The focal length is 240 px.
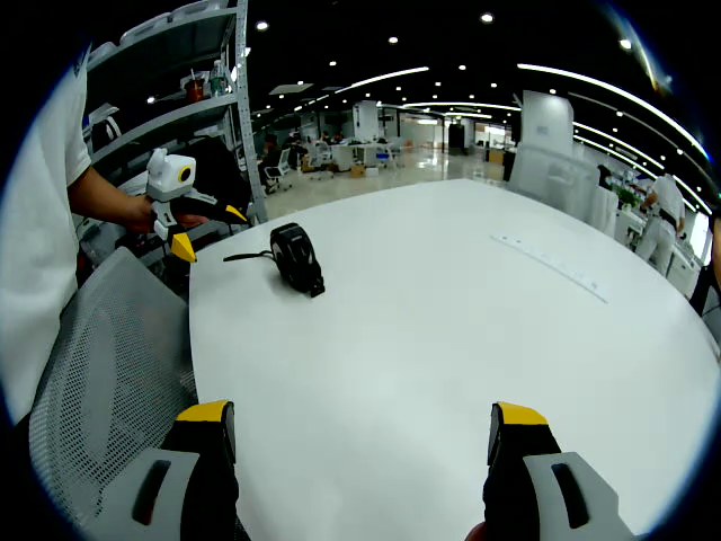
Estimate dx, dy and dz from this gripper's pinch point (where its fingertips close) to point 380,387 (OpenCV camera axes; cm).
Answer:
(1.1, 3.4, 8.2)

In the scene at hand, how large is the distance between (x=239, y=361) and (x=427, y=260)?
1.006ft

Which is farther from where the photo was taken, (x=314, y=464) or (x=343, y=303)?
(x=343, y=303)

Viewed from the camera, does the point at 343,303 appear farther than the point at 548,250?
No

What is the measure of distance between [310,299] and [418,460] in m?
0.233

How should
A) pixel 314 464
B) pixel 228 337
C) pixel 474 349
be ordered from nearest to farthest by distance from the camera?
pixel 314 464 < pixel 474 349 < pixel 228 337

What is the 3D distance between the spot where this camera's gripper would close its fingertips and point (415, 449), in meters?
0.087

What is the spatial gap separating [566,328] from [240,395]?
40.5 centimetres

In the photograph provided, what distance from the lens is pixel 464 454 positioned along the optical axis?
14.6 cm

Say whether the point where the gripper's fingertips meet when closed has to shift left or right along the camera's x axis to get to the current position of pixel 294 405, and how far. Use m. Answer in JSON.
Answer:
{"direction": "left", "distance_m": 0.068}

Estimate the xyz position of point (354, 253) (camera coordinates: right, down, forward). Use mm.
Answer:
(-17, -53, 402)

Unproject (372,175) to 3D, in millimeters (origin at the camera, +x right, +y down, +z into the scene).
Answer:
(152, -2012, 4082)

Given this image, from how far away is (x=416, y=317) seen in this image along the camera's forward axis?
0.910 ft

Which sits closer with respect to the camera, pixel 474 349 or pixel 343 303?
pixel 474 349

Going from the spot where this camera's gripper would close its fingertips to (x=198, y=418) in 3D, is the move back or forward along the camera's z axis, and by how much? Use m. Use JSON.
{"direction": "back", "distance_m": 0.046}

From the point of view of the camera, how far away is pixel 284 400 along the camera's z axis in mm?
196

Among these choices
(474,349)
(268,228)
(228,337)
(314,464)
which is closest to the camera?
(314,464)

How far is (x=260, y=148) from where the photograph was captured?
15.246 feet

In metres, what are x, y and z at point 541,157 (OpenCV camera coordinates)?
(0.828, -0.595, 0.767)

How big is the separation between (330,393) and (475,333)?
0.173 meters

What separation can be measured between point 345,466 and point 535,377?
208 millimetres

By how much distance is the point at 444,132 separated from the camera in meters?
4.823

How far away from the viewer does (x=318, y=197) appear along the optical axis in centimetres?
316.2

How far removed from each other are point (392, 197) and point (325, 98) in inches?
235.83

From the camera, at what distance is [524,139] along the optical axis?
3.097 meters

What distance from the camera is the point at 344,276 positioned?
0.350 m

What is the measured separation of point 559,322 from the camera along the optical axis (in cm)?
24.7
